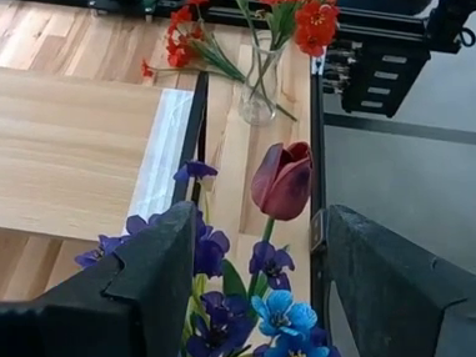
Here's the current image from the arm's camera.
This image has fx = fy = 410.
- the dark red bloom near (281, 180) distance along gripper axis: 4.4 in.
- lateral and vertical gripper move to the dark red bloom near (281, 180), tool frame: 0.7 in right / 1.4 in down.
